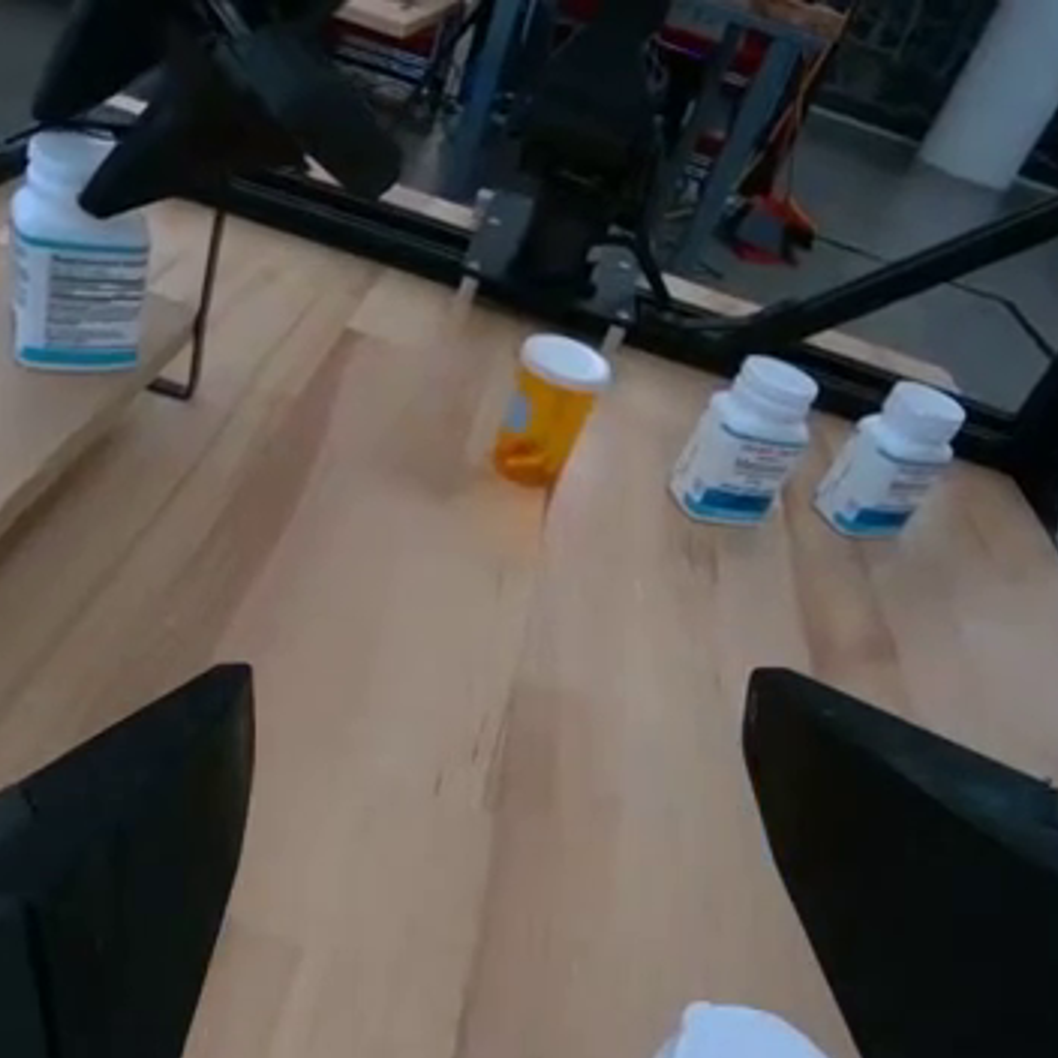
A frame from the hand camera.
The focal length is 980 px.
I'm wondering how far the small orange bottle seen at (x=560, y=365) is from the white medicine bottle seen at (x=79, y=256). No need to be exact. Use a full sentence.

The direct distance between the white medicine bottle seen at (x=79, y=256) and the small orange bottle seen at (x=560, y=365) works out to 232 mm.

the small orange bottle seen at (x=560, y=365) how wide
No need to be exact. Use a full sentence.

The span of the small orange bottle seen at (x=560, y=365) from edge to edge is 38 mm.

So how long's the small orange bottle seen at (x=560, y=365)? No need to be exact. Use a full sentence.

Taking its longest dimension, the small orange bottle seen at (x=560, y=365) measures about 77 mm.

Could you estimate how far the small orange bottle seen at (x=560, y=365) is from the camera? No need to be exact. Use a full sentence.

In this image, the depth of the small orange bottle seen at (x=560, y=365) is roughly 486 mm.

